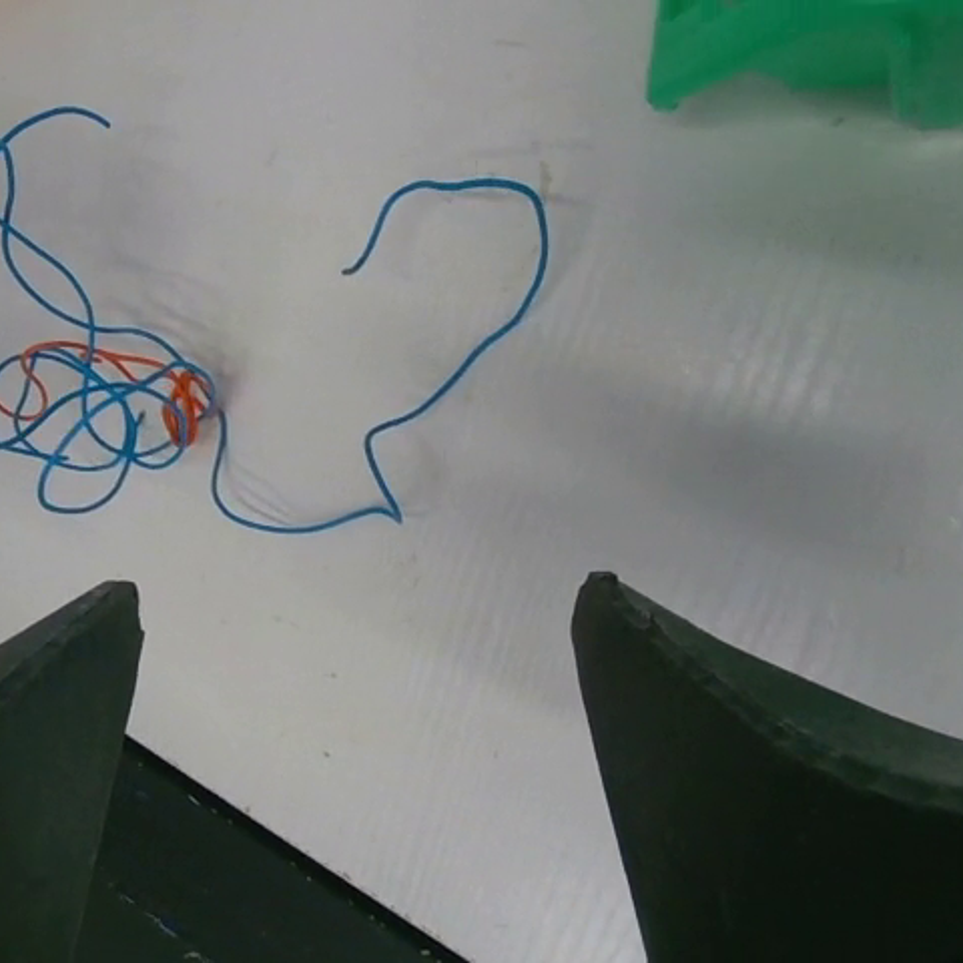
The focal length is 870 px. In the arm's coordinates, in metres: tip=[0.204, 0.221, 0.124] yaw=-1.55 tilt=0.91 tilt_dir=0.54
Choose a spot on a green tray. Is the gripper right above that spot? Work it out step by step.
Green tray: at (945, 49)
Where the gripper would land: (572, 514)
Offset right in the image ≈ 0.080 m
Offset up in the image ≈ 0.088 m
Image right, in the arm's axes = (cos(yaw), sin(yaw)) = (cos(-1.55), sin(-1.55)) = (0.021, -1.000)
Image up, in the arm's axes = (-sin(yaw), cos(yaw)) = (1.000, 0.021)
Move = offset right × image right + offset up × image up = 0.080 × (0.021, -1.000) + 0.088 × (1.000, 0.021) = (0.090, -0.078) m
Target = tip + move = (0.204, 0.221) + (0.090, -0.078) = (0.294, 0.143) m
Length of the move = √(0.090² + (-0.078)²) = 0.119 m
Lined up (within 0.02 m)? 0.119 ≥ 0.02, so no
